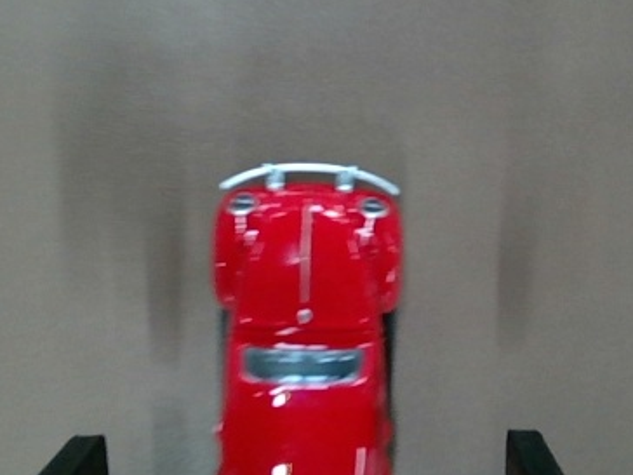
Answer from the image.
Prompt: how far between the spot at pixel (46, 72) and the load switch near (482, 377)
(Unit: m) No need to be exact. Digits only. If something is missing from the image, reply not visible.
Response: not visible

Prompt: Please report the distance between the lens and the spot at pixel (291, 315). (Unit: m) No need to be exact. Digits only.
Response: 0.15

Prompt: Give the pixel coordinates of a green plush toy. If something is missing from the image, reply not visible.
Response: not visible

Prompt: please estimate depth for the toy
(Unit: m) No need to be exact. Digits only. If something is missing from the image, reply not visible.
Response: 0.15

